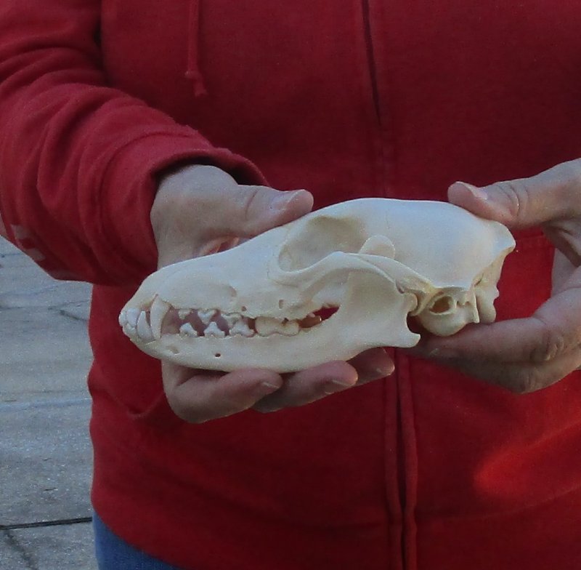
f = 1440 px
The camera is separated from the animal skull @ (322,277) by 62.3 cm.
The camera sees the spot at (488,291) at a depth of 63.4 cm.
From the lens, the spot at (3,101) is about 69.9 cm away.
